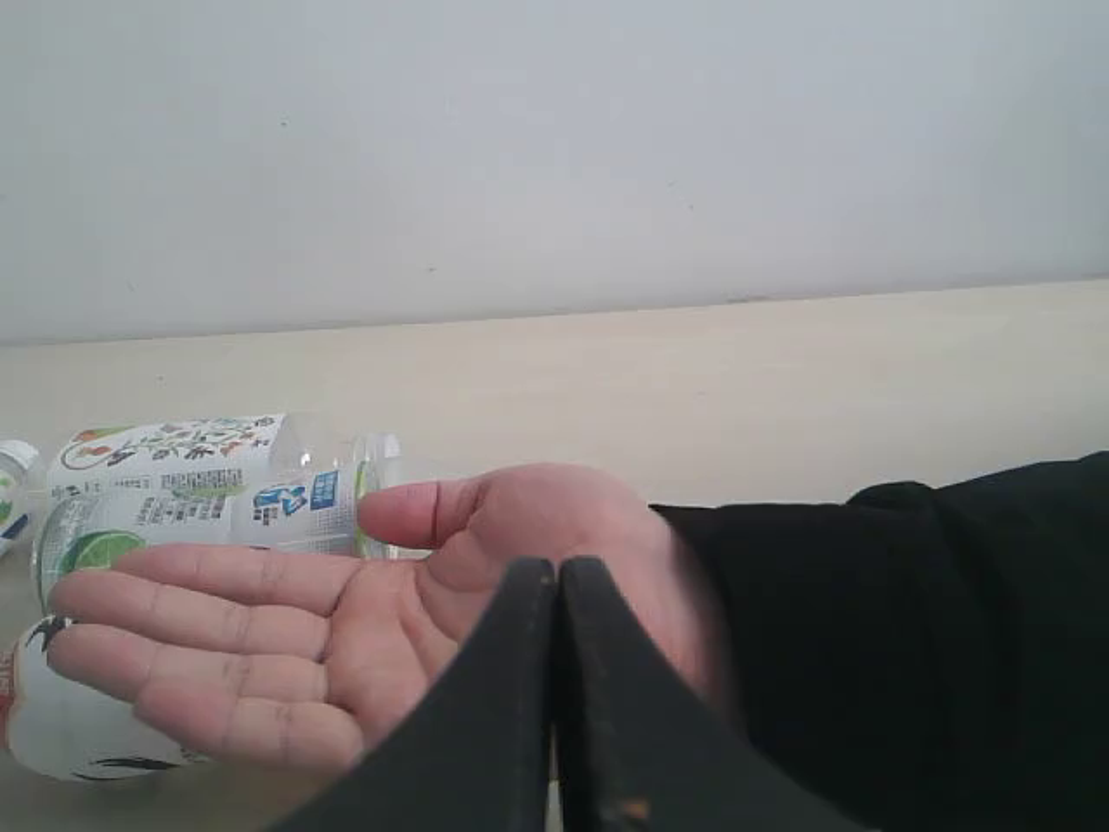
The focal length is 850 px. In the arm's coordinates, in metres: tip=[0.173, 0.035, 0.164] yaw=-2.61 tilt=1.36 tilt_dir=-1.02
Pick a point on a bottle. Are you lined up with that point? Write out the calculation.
Bottle: pixel (66, 732)
Spot straight below the gripper: below the image
Offset right in the image ≈ -0.188 m
Offset up in the image ≈ 0.108 m
Image right, in the arm's axes = (cos(yaw), sin(yaw)) = (cos(-2.61), sin(-2.61)) = (-0.862, -0.507)
Image up, in the arm's axes = (-sin(yaw), cos(yaw)) = (0.507, -0.862)
Move = offset right * image right + offset up * image up = -0.188 * (-0.862, -0.507) + 0.108 * (0.507, -0.862) = (0.217, 0.002) m
Target = tip + move = (0.173, 0.035) + (0.217, 0.002) = (0.390, 0.037) m
Length of the move = sqrt(0.217^2 + 0.002^2) = 0.217 m
Lined up (within 0.02 m)? 0.217 >= 0.02, so no
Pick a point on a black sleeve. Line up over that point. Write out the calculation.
Black sleeve: pixel (919, 628)
Spot straight below the gripper: below the image
Offset right in the image ≈ 0.081 m
Offset up in the image ≈ 0.058 m
Image right, in the arm's axes = (cos(yaw), sin(yaw)) = (cos(-2.61), sin(-2.61)) = (-0.862, -0.507)
Image up, in the arm's axes = (-sin(yaw), cos(yaw)) = (0.507, -0.862)
Move = offset right * image right + offset up * image up = 0.081 * (-0.862, -0.507) + 0.058 * (0.507, -0.862) = (-0.040, -0.091) m
Target = tip + move = (0.173, 0.035) + (-0.040, -0.091) = (0.133, -0.056) m
Length of the move = sqrt((-0.040)^2 + (-0.091)^2) = 0.099 m
Lined up before the move (within 0.02 m)? 0.099 >= 0.02, so no
